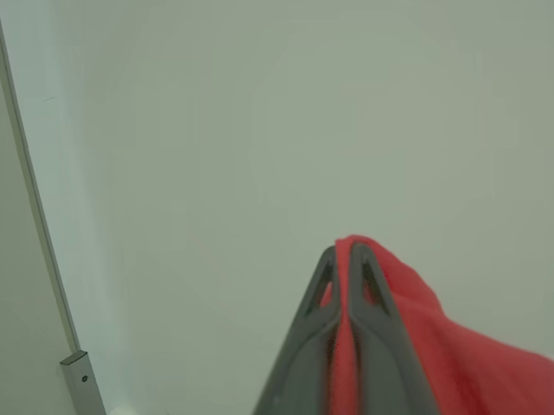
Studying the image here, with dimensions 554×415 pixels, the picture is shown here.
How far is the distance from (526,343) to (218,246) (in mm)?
471

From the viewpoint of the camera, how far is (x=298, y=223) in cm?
56.5

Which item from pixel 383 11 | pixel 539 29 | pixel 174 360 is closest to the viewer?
pixel 539 29

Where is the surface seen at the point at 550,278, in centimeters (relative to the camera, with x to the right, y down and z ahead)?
(31.9, 8.1, 40.1)

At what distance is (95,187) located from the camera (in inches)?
30.42

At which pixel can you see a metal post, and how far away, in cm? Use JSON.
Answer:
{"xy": [88, 414], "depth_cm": 76.4}

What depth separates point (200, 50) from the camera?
1.980 feet

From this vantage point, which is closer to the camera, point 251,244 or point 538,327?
point 538,327

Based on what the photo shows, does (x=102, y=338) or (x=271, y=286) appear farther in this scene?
(x=102, y=338)

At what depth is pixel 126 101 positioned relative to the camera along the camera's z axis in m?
0.696

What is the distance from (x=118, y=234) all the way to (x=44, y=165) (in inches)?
6.55

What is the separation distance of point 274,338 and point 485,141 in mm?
427

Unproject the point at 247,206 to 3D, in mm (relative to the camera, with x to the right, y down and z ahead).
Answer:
(-42, -1, 606)

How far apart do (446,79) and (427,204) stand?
14.8 cm

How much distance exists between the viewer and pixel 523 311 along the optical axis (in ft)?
1.378

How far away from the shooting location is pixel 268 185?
582 mm

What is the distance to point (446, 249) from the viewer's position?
0.460 meters

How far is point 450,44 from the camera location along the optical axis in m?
0.430
